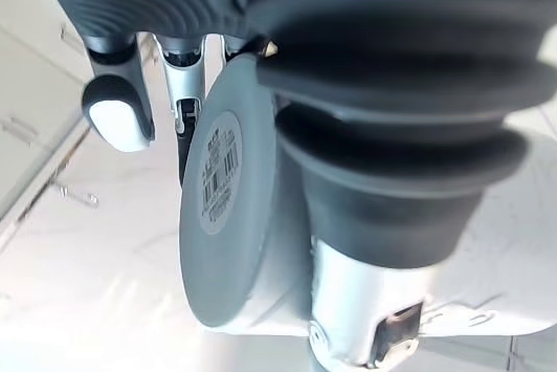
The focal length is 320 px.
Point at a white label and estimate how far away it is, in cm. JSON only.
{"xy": [223, 150], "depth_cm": 9.8}
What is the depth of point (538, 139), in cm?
9.3
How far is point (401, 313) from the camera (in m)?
0.075
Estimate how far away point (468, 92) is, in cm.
4.8
